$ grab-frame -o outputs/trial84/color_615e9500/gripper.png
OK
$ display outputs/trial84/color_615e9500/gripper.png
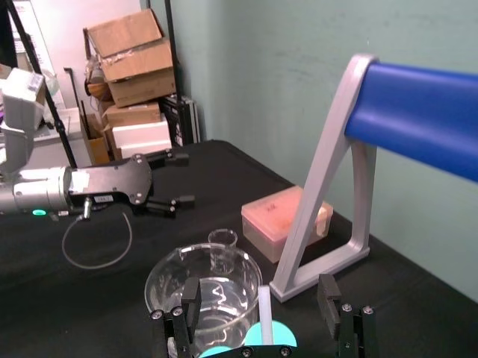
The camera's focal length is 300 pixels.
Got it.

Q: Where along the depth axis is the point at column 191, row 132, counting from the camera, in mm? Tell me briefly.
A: Its depth is about 1705 millimetres.
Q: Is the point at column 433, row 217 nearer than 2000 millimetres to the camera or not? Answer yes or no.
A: yes
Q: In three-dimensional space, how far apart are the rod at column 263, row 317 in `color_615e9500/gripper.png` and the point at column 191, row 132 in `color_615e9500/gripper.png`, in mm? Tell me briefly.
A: That's roughly 1615 millimetres.
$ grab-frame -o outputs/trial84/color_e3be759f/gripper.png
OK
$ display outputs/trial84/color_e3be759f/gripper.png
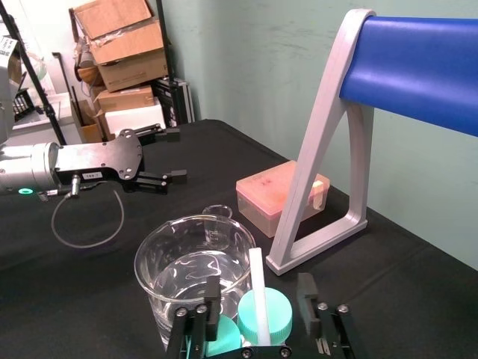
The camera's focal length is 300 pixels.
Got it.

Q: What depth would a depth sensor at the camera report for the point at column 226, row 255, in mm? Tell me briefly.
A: The camera is 281 millimetres from the point at column 226, row 255.
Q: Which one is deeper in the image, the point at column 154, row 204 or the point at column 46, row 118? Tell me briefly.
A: The point at column 46, row 118 is further away.
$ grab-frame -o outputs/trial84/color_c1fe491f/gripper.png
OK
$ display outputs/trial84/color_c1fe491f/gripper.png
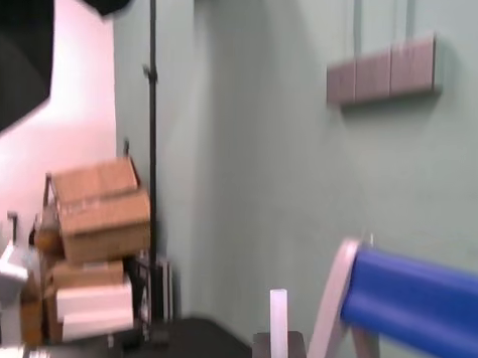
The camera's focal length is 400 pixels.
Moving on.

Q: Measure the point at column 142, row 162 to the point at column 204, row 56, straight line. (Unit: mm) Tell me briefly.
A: Roughly 868 millimetres.
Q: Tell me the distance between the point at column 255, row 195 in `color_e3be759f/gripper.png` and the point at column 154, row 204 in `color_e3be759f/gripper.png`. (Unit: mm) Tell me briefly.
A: 182 millimetres or so.
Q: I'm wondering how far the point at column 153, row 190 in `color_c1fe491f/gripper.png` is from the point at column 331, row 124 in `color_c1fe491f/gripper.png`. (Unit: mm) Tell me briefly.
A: 586 millimetres or so.
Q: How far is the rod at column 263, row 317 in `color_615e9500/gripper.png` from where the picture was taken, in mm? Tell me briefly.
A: The depth is 161 millimetres.
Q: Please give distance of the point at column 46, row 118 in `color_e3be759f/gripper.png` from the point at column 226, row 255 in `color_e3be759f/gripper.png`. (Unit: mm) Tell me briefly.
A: They're about 1112 millimetres apart.
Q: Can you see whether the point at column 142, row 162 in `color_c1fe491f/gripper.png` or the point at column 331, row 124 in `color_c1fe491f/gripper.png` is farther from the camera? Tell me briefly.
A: The point at column 142, row 162 in `color_c1fe491f/gripper.png` lies farther out.
